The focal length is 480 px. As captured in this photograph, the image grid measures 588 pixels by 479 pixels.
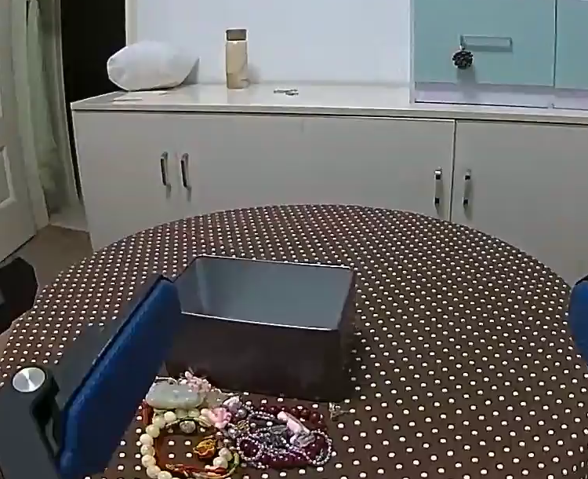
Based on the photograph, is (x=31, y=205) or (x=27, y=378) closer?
(x=27, y=378)

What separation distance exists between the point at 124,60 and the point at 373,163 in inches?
37.62

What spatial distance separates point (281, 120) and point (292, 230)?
61.7cm

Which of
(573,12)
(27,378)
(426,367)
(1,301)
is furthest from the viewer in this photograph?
(573,12)

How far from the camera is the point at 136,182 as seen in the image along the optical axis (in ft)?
4.557

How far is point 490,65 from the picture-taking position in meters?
1.064

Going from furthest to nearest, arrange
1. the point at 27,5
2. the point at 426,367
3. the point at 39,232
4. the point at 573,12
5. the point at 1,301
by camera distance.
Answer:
the point at 39,232 → the point at 27,5 → the point at 573,12 → the point at 426,367 → the point at 1,301

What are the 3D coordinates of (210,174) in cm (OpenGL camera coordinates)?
(-22.9, 17.0, -130.2)

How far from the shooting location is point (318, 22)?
1.491 meters

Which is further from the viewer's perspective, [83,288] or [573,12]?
[573,12]

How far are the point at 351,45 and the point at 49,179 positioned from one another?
72.77 inches

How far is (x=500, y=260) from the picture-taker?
1.698 ft

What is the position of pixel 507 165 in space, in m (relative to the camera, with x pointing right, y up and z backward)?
(0.503, 0.165, -1.057)

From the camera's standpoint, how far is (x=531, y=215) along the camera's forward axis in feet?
3.566

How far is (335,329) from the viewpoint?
319 millimetres

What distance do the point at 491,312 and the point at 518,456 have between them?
0.177 metres

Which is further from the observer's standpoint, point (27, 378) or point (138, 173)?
point (138, 173)

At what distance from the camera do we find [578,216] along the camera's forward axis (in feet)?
3.446

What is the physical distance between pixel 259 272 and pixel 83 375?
311 mm

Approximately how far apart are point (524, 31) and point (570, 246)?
560mm

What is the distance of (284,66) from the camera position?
158.8 centimetres

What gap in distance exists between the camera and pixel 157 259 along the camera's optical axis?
0.565 meters

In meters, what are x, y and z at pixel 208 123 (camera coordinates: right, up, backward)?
(-0.232, 0.298, -1.247)
